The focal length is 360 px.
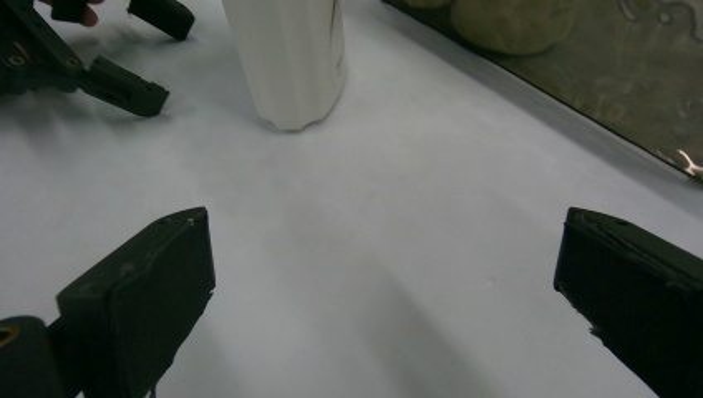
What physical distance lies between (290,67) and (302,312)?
118 mm

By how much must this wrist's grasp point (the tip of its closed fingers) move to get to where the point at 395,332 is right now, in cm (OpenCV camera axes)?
(0.9, 4.9, 3.6)

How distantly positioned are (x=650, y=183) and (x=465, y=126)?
0.097 metres

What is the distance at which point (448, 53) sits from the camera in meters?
0.249

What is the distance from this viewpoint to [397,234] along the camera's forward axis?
173 millimetres

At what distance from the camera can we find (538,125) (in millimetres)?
208

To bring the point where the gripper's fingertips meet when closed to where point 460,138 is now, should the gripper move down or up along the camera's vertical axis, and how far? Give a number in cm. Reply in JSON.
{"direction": "up", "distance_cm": 4.1}

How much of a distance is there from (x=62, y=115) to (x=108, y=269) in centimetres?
23.5

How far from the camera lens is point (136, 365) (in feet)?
0.198

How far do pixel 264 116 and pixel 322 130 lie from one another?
0.035m

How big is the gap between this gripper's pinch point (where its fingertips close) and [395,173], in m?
0.085

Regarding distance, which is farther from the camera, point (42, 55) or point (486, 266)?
point (42, 55)

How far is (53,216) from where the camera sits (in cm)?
18.9

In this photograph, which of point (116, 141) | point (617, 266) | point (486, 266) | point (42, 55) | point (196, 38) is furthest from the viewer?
point (196, 38)

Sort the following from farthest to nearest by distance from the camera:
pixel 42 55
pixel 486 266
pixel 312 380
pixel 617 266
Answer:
pixel 42 55, pixel 486 266, pixel 312 380, pixel 617 266

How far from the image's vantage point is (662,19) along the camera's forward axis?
0.154 meters

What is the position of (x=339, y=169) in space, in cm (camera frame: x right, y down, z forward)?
(-0.6, -1.6, 19.7)

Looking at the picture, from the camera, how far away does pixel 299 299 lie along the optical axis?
0.158m

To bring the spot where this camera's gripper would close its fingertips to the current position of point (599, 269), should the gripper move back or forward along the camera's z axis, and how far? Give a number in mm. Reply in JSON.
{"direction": "back", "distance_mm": 39}

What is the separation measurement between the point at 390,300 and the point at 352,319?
18mm

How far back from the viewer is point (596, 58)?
184 millimetres

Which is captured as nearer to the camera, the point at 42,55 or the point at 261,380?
the point at 261,380

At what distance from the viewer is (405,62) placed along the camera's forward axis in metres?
0.246

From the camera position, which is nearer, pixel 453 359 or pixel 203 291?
pixel 203 291

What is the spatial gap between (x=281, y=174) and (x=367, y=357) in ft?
0.339

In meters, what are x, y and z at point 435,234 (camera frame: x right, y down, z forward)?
(0.040, 0.017, 0.172)

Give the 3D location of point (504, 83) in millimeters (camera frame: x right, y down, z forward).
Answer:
(98, -73, 229)
